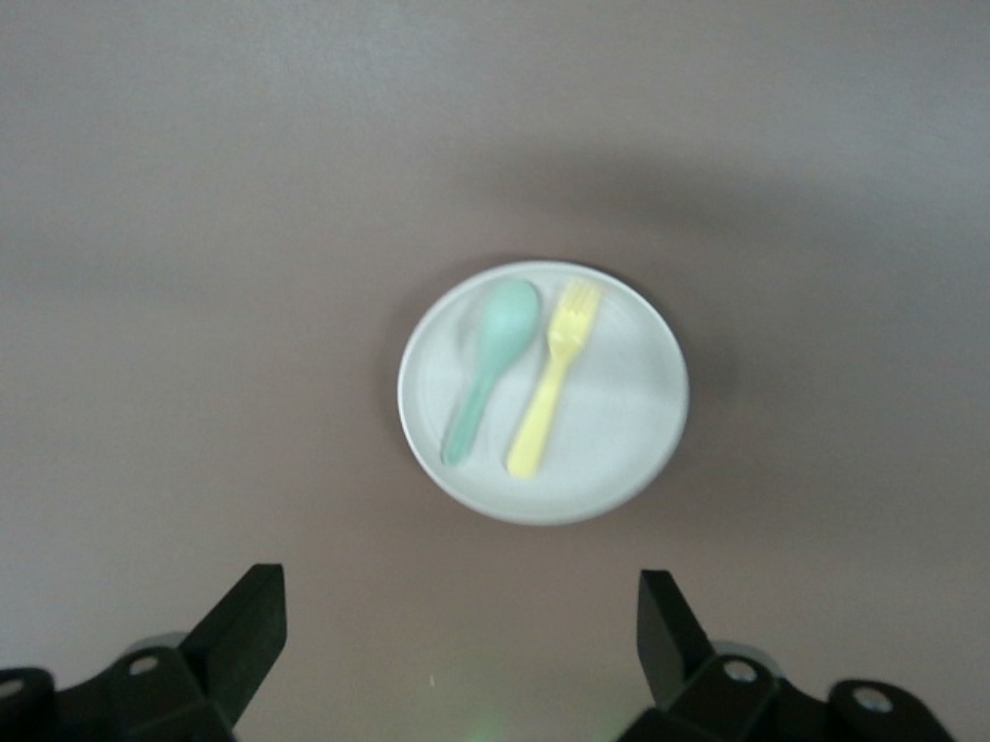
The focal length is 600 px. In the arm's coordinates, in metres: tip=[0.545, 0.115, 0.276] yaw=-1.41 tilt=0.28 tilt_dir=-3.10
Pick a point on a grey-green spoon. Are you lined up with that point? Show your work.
Grey-green spoon: at (511, 313)
Going straight down, the gripper lands at: (496, 333)
Error right in the image ≈ 0.010 m
Error up in the image ≈ 0.014 m
Image right, in the arm's axes = (cos(yaw), sin(yaw)) = (cos(-1.41), sin(-1.41)) = (0.160, -0.987)
Image up, in the arm's axes = (-sin(yaw), cos(yaw)) = (0.987, 0.160)
Move = error right × image right + error up × image up = 0.010 × (0.160, -0.987) + 0.014 × (0.987, 0.160) = (0.015, -0.008) m
New position = tip + move = (0.545, 0.115) + (0.015, -0.008) = (0.560, 0.107) m
Length of the move = √(0.015² + (-0.008)²) = 0.017 m
Lined up (within 0.02 m)? 0.017 < 0.02, so yes
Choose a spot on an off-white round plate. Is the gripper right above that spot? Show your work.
Off-white round plate: at (616, 432)
Going straight down, the gripper lands at: (496, 333)
Error right in the image ≈ 0.088 m
Error up in the image ≈ -0.086 m
Image right, in the arm's axes = (cos(yaw), sin(yaw)) = (cos(-1.41), sin(-1.41)) = (0.160, -0.987)
Image up, in the arm's axes = (-sin(yaw), cos(yaw)) = (0.987, 0.160)
Move = error right × image right + error up × image up = 0.088 × (0.160, -0.987) + (-0.086) × (0.987, 0.160) = (-0.071, -0.101) m
New position = tip + move = (0.545, 0.115) + (-0.071, -0.101) = (0.474, 0.014) m
Length of the move = √((-0.071)² + (-0.101)²) = 0.123 m
Lined up (within 0.02 m)? 0.123 ≥ 0.02, so no
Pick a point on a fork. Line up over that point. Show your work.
Fork: at (573, 320)
Going straight down, the gripper lands at: (496, 333)
Error right in the image ≈ 0.052 m
Error up in the image ≈ 0.004 m
Image right, in the arm's axes = (cos(yaw), sin(yaw)) = (cos(-1.41), sin(-1.41)) = (0.160, -0.987)
Image up, in the arm's axes = (-sin(yaw), cos(yaw)) = (0.987, 0.160)
Move = error right × image right + error up × image up = 0.052 × (0.160, -0.987) + 0.004 × (0.987, 0.160) = (0.012, -0.051) m
New position = tip + move = (0.545, 0.115) + (0.012, -0.051) = (0.557, 0.064) m
Length of the move = √(0.012² + (-0.051)²) = 0.052 m
Lined up to begin with (within 0.02 m)? 0.052 ≥ 0.02, so no
